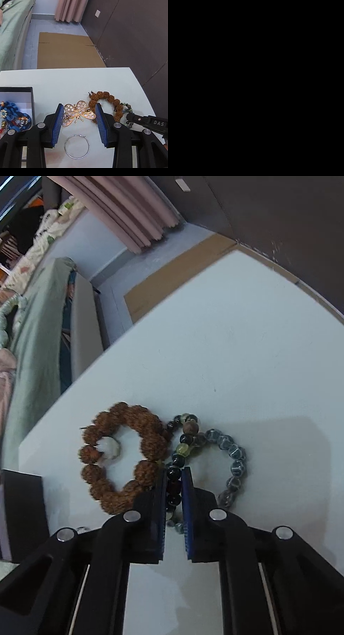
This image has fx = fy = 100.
The distance between the lens and the gold butterfly brooch seen at column 78, row 113 is 221 mm.
From the viewpoint of this photo, the white table seen at column 52, row 81 is 240 mm away.
When the spot at pixel column 78, row 31 and the spot at pixel column 1, row 123 are compared by distance to the camera, the closer is the spot at pixel column 1, row 123.
The distance of the white table seen at column 52, row 81 from the gold butterfly brooch seen at column 78, row 113 is about 97 mm.
The z-distance from the camera to the spot at pixel column 77, row 147 is 174 mm.
Between the spot at pixel column 38, row 5 and the spot at pixel column 68, row 124, the more distant from the lens is the spot at pixel column 38, row 5.
Measured from the camera, the farther of the spot at pixel column 5, row 11 and the spot at pixel column 127, row 49 is the spot at pixel column 127, row 49.
